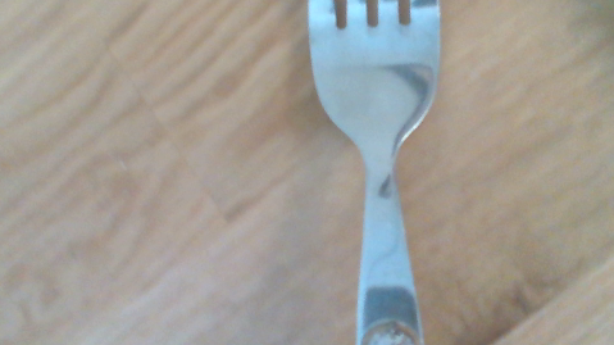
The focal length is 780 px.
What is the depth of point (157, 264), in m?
0.173
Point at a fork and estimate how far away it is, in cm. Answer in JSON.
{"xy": [376, 72], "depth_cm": 16.3}
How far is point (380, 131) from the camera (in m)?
0.160
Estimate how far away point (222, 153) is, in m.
0.173
